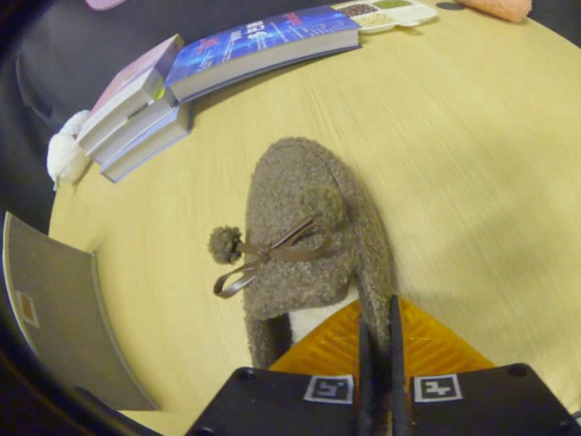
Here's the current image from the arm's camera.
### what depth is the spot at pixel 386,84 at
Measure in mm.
258 mm

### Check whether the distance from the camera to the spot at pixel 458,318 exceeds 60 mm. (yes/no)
yes

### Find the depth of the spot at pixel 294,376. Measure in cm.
7.7 cm

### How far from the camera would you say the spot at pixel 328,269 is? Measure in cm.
14.3 cm

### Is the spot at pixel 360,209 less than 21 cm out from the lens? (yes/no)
yes

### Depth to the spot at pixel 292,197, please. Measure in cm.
16.9 cm

